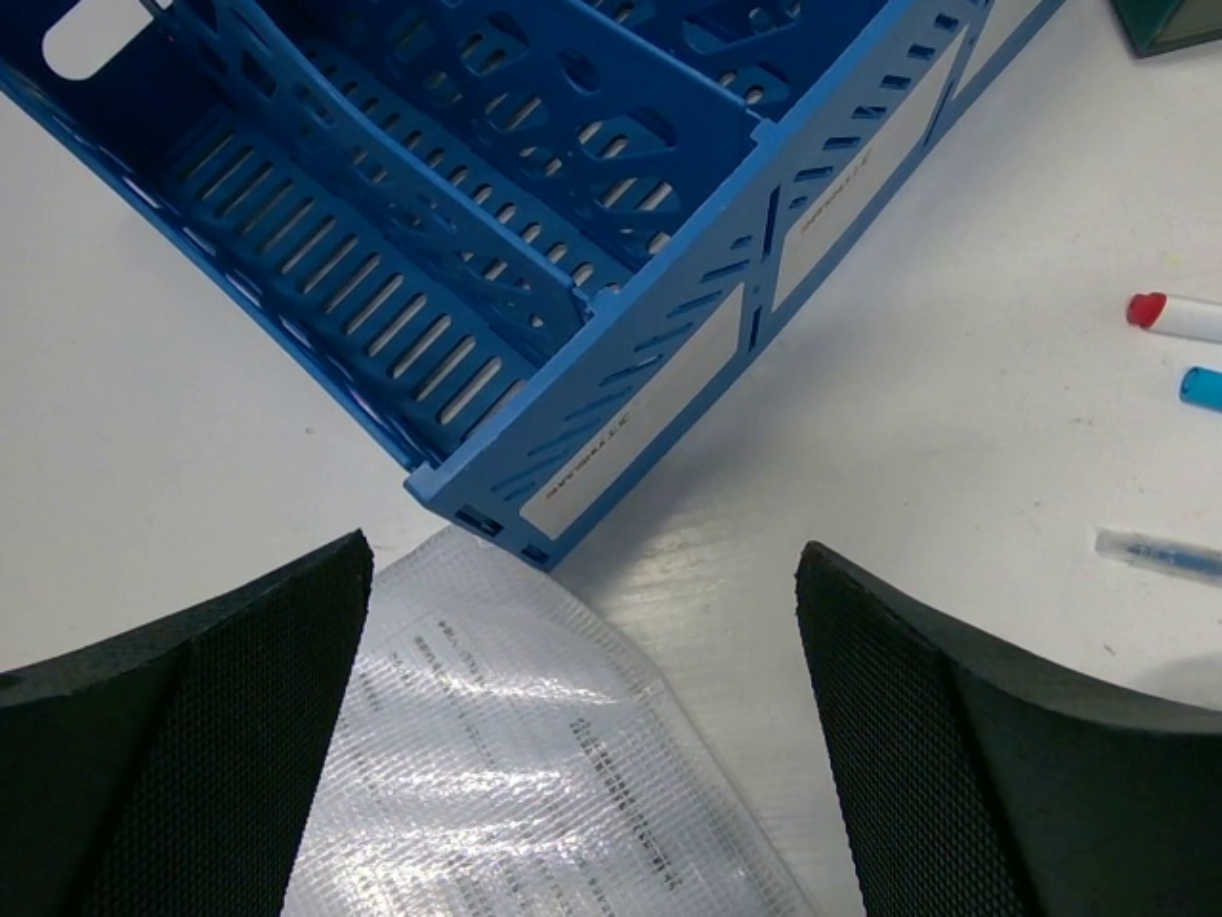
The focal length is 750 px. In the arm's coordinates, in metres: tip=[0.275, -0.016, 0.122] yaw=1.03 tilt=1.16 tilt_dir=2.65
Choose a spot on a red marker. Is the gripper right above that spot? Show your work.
Red marker: pixel (1180, 316)
Spot straight below the gripper: (636, 604)
Offset right in the image ~ 0.190 m
Offset up in the image ~ 0.097 m
Image right, in the arm's axes = (cos(yaw), sin(yaw)) = (cos(1.03), sin(1.03)) = (0.515, 0.857)
Image up, in the arm's axes = (-sin(yaw), cos(yaw)) = (-0.857, 0.515)
Move = offset right * image right + offset up * image up = 0.190 * (0.515, 0.857) + 0.097 * (-0.857, 0.515) = (0.015, 0.213) m
Goal = tip + move = (0.275, -0.016) + (0.015, 0.213) = (0.290, 0.197) m
Distance to move = sqrt(0.015**2 + 0.213**2) = 0.214 m
Lined up (within 0.02 m)? 0.214 >= 0.02, so no
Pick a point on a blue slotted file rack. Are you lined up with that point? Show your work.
Blue slotted file rack: pixel (583, 167)
Spot straight below the gripper: (636, 604)
Offset right in the image ~ -0.011 m
Offset up in the image ~ 0.135 m
Image right, in the arm's axes = (cos(yaw), sin(yaw)) = (cos(1.03), sin(1.03)) = (0.515, 0.857)
Image up, in the arm's axes = (-sin(yaw), cos(yaw)) = (-0.857, 0.515)
Move = offset right * image right + offset up * image up = -0.011 * (0.515, 0.857) + 0.135 * (-0.857, 0.515) = (-0.121, 0.060) m
Goal = tip + move = (0.275, -0.016) + (-0.121, 0.060) = (0.154, 0.044) m
Distance to move = sqrt((-0.121)**2 + 0.060**2) = 0.135 m
Lined up (within 0.02 m)? 0.135 >= 0.02, so no
